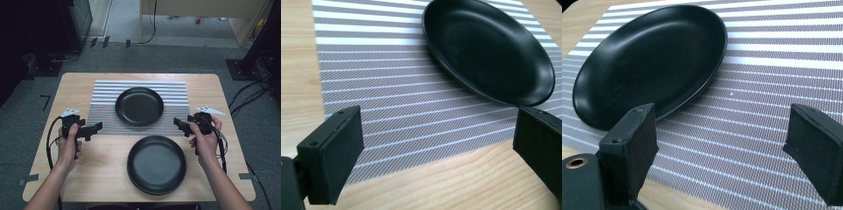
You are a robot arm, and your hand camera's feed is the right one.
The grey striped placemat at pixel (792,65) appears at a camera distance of 8.9 inches.
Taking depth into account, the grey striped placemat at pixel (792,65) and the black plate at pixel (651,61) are 7.1 inches apart.
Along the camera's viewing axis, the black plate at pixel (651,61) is 11.6 inches out.
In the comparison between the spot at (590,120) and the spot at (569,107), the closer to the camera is the spot at (590,120).
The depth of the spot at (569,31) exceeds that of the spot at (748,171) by 11.1 inches.
